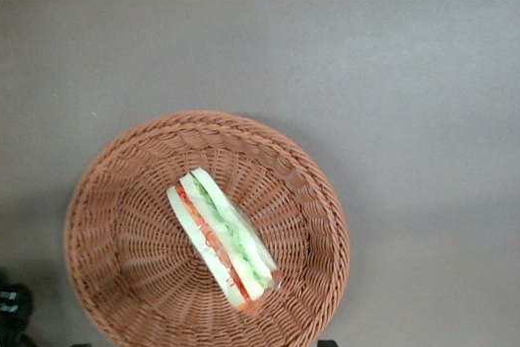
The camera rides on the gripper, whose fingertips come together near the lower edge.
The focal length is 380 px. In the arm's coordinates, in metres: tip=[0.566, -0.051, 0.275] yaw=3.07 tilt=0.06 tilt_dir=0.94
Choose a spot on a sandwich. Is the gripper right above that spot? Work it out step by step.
Sandwich: pixel (223, 236)
Spot straight below the gripper: (249, 230)
Error right in the picture ≈ -0.024 m
Error up in the picture ≈ -0.004 m
Picture right, in the arm's axes = (cos(yaw), sin(yaw)) = (cos(3.07), sin(3.07)) = (-0.997, 0.072)
Picture up, in the arm's axes = (-sin(yaw), cos(yaw)) = (-0.072, -0.997)
Move = error right × picture right + error up × picture up = -0.024 × (-0.997, 0.072) + (-0.004) × (-0.072, -0.997) = (0.024, 0.002) m
Target = tip + move = (0.566, -0.051) + (0.024, 0.002) = (0.590, -0.049) m
Distance to move = √(0.024² + 0.002²) = 0.024 m
Lined up (within 0.02 m)? 0.024 ≥ 0.02, so no
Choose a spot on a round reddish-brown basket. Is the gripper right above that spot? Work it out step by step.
Round reddish-brown basket: pixel (144, 285)
Spot straight below the gripper: (249, 230)
Error right in the picture ≈ -0.128 m
Error up in the picture ≈ -0.085 m
Picture right, in the arm's axes = (cos(yaw), sin(yaw)) = (cos(3.07), sin(3.07)) = (-0.997, 0.072)
Picture up, in the arm's axes = (-sin(yaw), cos(yaw)) = (-0.072, -0.997)
Move = error right × picture right + error up × picture up = -0.128 × (-0.997, 0.072) + (-0.085) × (-0.072, -0.997) = (0.134, 0.076) m
Target = tip + move = (0.566, -0.051) + (0.134, 0.076) = (0.700, 0.025) m
Distance to move = √(0.134² + 0.076²) = 0.154 m
Lined up (within 0.02 m)? 0.154 ≥ 0.02, so no
